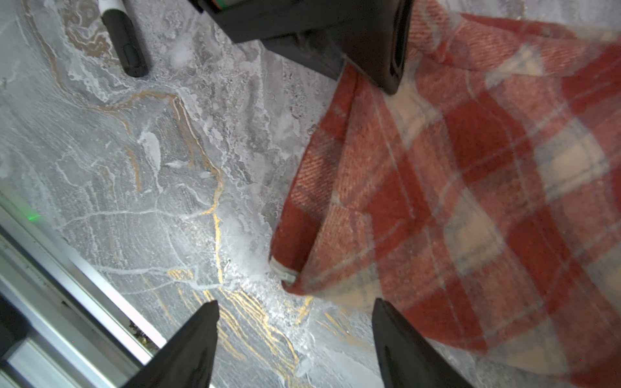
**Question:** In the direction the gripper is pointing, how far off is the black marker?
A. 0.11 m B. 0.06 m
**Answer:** A. 0.11 m

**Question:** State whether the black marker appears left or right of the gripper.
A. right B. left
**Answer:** B. left

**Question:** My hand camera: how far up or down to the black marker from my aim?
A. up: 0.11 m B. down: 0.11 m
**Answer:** A. up: 0.11 m

